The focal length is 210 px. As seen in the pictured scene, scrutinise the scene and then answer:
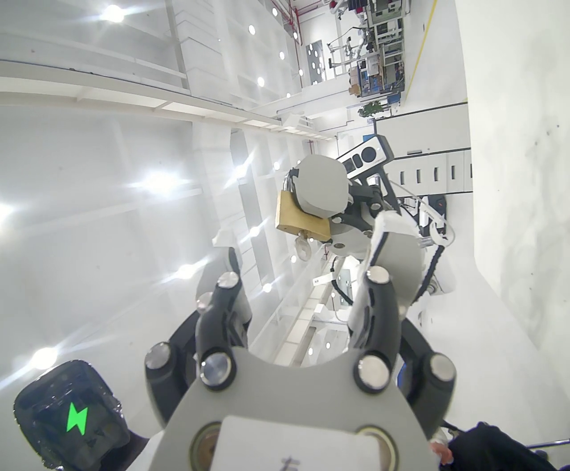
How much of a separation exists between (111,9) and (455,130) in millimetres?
4087

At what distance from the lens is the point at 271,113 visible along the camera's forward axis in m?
4.815

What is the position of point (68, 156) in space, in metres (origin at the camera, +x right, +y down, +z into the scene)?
(-2.356, -0.716, 2.100)

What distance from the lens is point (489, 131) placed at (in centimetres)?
34.1

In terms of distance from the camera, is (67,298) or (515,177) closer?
(515,177)

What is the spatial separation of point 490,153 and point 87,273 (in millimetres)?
3252

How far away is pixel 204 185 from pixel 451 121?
325.2 centimetres

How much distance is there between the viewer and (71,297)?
2.089 meters

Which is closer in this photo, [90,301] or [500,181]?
[500,181]

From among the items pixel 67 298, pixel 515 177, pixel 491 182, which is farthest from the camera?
pixel 67 298

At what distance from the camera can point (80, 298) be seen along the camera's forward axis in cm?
215.3

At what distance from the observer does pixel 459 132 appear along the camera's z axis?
1.512 m

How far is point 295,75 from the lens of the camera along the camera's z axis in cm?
550.9

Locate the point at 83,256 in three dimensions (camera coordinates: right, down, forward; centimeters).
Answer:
(-224.7, 36.1, 219.8)

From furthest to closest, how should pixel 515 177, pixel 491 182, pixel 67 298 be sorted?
pixel 67 298 → pixel 491 182 → pixel 515 177

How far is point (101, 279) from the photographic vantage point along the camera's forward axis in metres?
2.324

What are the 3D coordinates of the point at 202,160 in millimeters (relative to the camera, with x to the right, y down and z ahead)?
(-1380, -1029, 3444)

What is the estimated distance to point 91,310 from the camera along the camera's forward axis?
7.300ft

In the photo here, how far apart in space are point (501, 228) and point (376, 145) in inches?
10.84

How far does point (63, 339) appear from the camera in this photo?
1.993 meters

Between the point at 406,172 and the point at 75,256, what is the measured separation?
3.357 meters

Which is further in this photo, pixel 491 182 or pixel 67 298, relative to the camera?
pixel 67 298

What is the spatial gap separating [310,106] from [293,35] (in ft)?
8.171
